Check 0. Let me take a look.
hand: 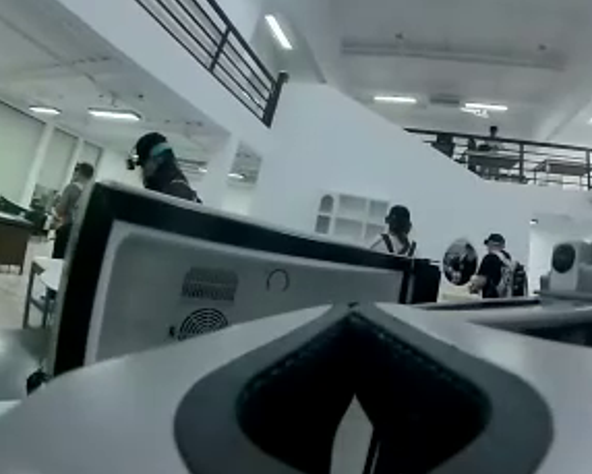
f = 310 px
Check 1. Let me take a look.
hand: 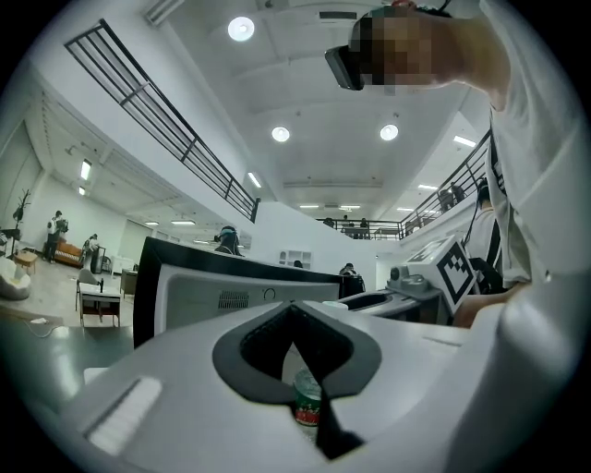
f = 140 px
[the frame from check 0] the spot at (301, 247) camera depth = 0.34 m.
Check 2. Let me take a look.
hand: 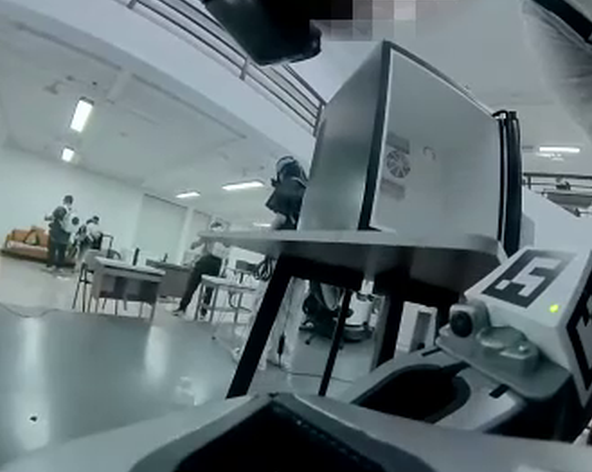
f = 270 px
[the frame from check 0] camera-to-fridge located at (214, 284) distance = 0.52 m.
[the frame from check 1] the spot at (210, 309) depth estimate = 0.31 m.
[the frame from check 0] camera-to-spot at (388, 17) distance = 4.91 m.
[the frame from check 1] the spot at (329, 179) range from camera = 6.35 m.
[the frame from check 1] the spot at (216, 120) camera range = 2.93 m.
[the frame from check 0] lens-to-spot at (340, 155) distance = 4.55 m.
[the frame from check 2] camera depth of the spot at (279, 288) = 0.65 m.
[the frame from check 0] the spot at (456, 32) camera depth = 4.67 m.
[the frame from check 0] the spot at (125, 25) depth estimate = 2.22 m.
